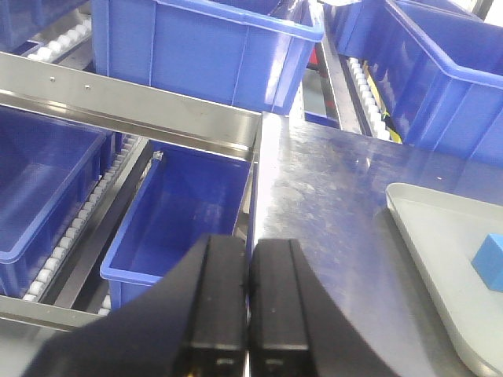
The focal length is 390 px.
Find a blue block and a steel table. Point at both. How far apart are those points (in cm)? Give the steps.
Blue block: at (491, 263), depth ≈ 32.9 cm
Steel table: at (330, 197), depth ≈ 41.6 cm
Difference in the image plane ≈ 12.5 cm
Depth difference = 41.6 − 32.9 = 8.7 cm
Total distance = √(difference in the image plane² + depth difference²) = √(12.5² + 8.7²) = 15.2 cm
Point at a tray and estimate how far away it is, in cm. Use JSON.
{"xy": [440, 236], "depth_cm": 38.5}
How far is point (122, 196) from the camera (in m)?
1.125
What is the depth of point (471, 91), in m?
0.556
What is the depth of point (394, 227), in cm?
39.0
